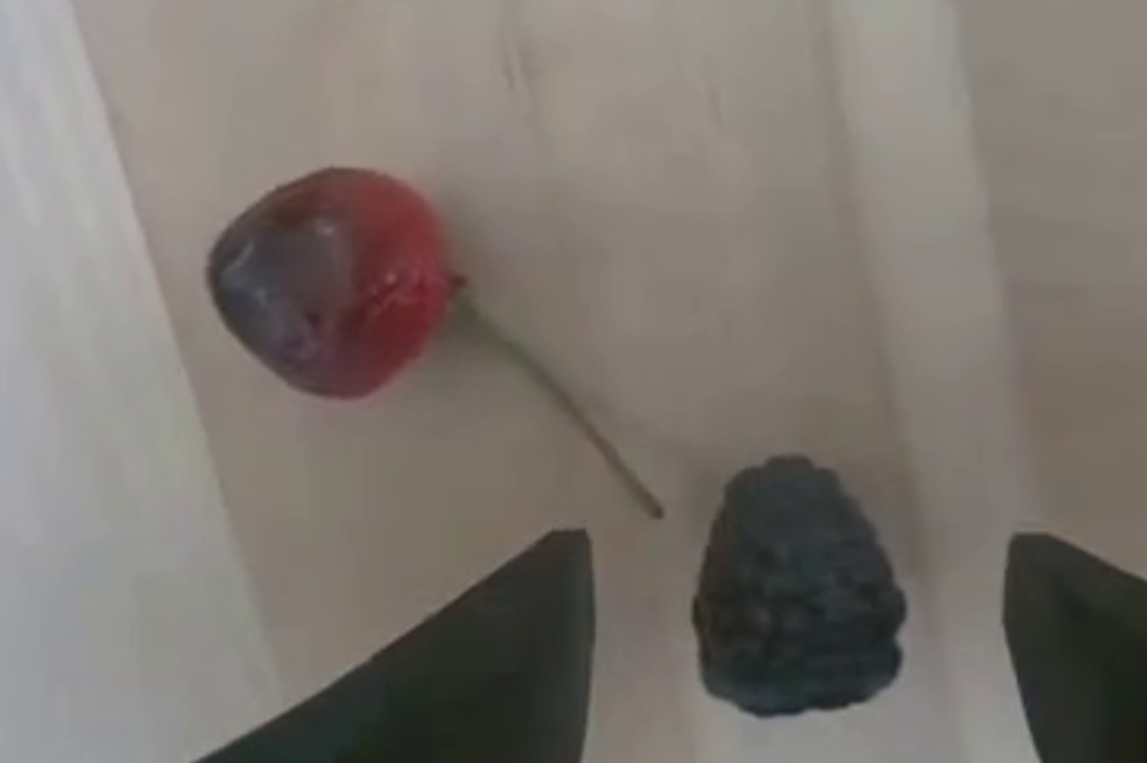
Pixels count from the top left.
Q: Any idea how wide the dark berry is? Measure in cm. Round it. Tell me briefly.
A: Best guess: 2 cm.
